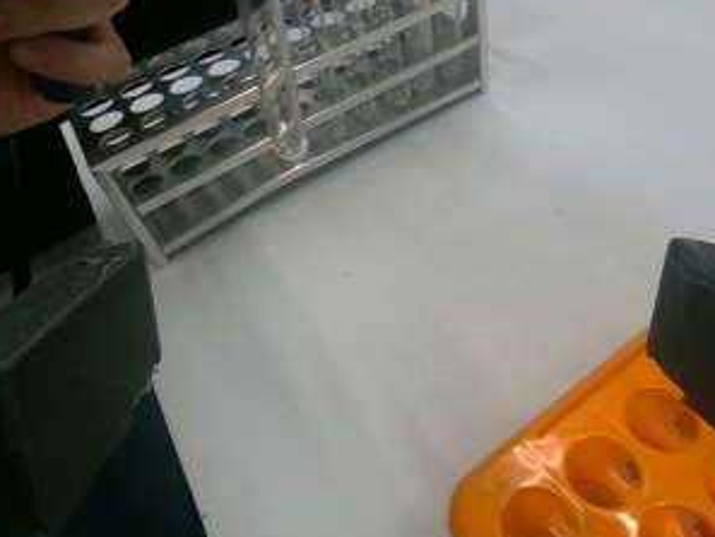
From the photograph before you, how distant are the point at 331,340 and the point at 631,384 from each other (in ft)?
0.427

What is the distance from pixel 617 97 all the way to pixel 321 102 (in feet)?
0.603

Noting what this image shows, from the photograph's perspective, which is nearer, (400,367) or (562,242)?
(400,367)

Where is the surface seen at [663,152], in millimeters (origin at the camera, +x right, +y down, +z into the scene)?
(166, -63, 279)

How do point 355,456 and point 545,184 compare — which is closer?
point 355,456

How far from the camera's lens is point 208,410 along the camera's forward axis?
0.229m

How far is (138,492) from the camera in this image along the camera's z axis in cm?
20.8

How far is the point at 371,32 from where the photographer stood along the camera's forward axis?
29.2 centimetres

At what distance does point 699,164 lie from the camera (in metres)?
0.267

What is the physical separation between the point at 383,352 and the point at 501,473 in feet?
0.320

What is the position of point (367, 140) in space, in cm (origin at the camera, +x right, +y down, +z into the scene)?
(0.6, -8.0, 32.8)

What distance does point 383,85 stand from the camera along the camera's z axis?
313mm

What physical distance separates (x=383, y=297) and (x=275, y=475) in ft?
0.306

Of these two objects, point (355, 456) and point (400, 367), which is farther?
point (400, 367)

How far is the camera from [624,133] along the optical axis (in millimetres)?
296

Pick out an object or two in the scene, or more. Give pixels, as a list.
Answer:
- tube [270, 73]
- metal rack [217, 133]

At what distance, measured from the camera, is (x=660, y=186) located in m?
0.262

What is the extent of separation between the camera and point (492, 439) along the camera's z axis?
0.192 meters
